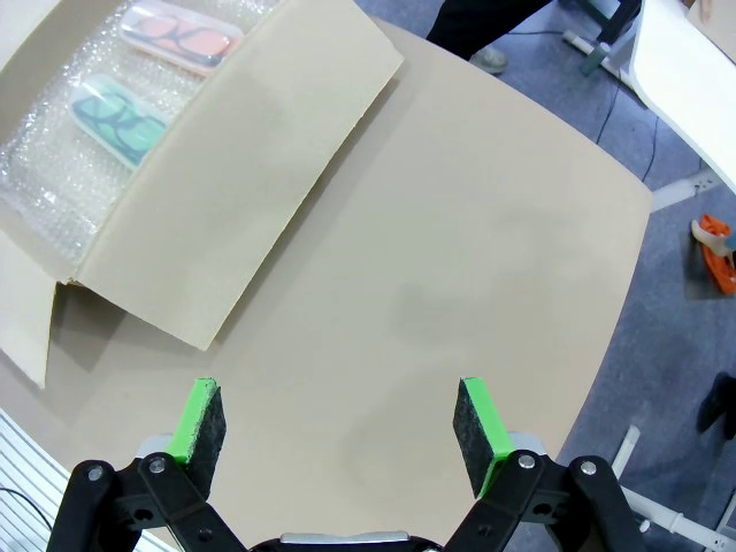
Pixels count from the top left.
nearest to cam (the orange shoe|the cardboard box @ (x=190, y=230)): the cardboard box
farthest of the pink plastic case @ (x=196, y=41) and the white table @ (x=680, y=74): the white table
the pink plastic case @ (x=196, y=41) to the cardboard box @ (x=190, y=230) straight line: 22 centimetres
